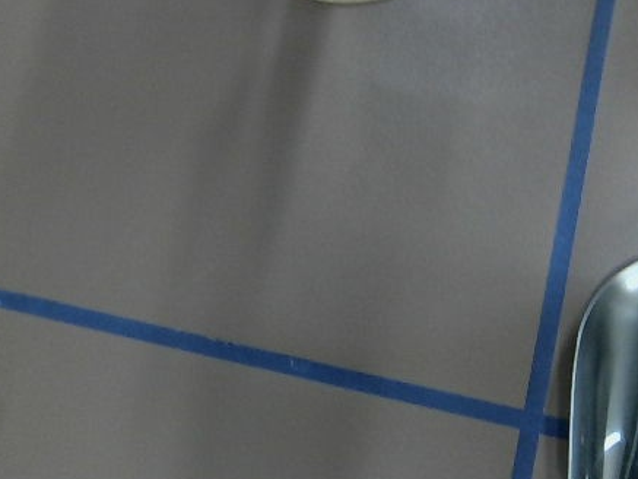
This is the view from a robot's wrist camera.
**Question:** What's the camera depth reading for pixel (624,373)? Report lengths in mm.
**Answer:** around 320 mm

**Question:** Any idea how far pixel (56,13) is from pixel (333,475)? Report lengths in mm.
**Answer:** around 302 mm

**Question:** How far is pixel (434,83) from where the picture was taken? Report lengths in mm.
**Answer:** around 373 mm

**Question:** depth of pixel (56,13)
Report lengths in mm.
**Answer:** around 395 mm

